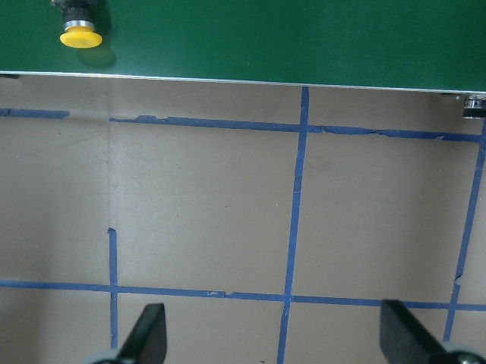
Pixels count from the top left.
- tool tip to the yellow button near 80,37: 0.321 meters
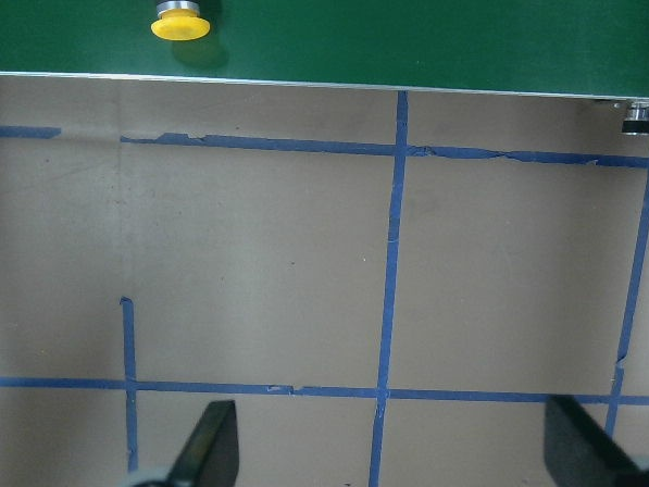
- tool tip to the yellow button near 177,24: 0.296 meters
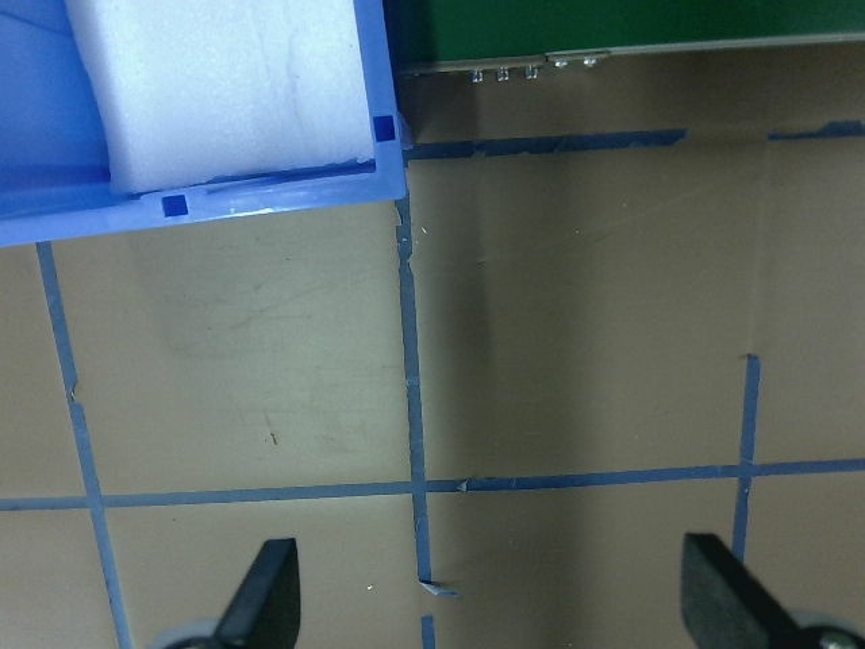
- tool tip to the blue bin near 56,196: 0.300 meters
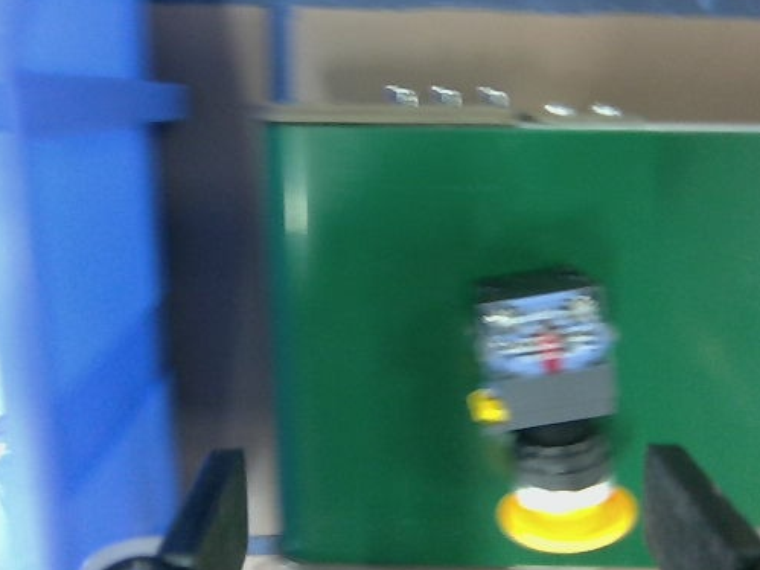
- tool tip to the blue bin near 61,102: 0.135 meters
